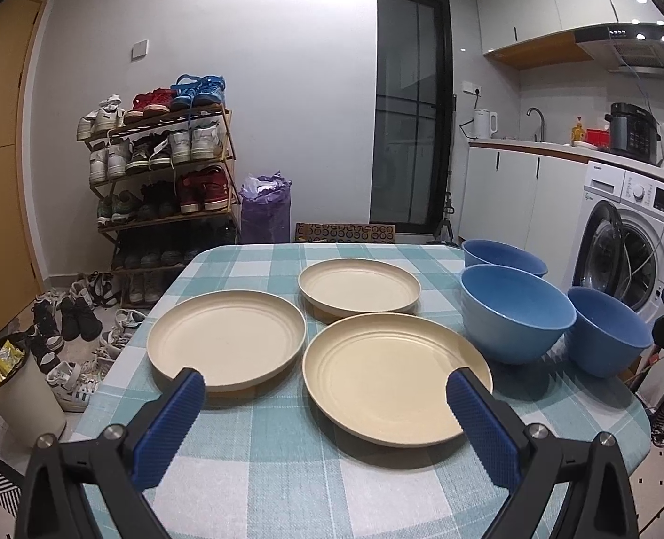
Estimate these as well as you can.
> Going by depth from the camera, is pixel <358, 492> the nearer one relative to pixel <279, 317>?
Yes
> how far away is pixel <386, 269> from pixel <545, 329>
It comes to 0.327 meters.
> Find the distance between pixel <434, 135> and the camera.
Depth: 1.938 meters.
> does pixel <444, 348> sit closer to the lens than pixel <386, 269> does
Yes
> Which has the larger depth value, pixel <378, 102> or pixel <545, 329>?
That would be pixel <378, 102>.
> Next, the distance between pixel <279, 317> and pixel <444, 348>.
0.221 meters or so.
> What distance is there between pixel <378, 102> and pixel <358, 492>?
I'd say 2.152 meters.
